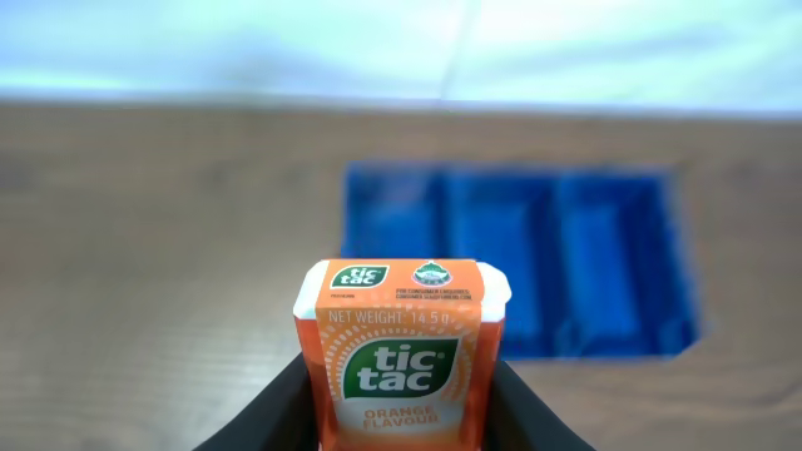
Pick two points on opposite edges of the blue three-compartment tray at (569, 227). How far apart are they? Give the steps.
Real size ≈ 17.6 cm
Opposite edges: (516, 358), (524, 170)
Size in pixels = √((524 - 516)² + (358 - 170)²) = 188 px
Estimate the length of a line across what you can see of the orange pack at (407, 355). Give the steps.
Real size ≈ 3.4 cm
Opposite edges: (303, 355), (495, 355)
Size in pixels = 495 - 303 = 192 px
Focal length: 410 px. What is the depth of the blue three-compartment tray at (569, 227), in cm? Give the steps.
Depth = focal length × real size / size in pixels = 410 × 17.6 / 188 = 38.4 cm
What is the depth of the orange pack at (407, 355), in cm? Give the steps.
Depth = focal length × real size / size in pixels = 410 × 3.4 / 192 = 7.3 cm
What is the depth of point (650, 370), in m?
0.41
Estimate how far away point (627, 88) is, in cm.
44.0
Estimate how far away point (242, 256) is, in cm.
40.9
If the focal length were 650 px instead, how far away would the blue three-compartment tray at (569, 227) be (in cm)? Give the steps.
Depth = focal length × real size / size in pixels = 650 × 17.6 / 188 = 60.9 cm
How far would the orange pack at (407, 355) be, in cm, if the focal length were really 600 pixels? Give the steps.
Depth = focal length × real size / size in pixels = 600 × 3.4 / 192 = 10.6 cm
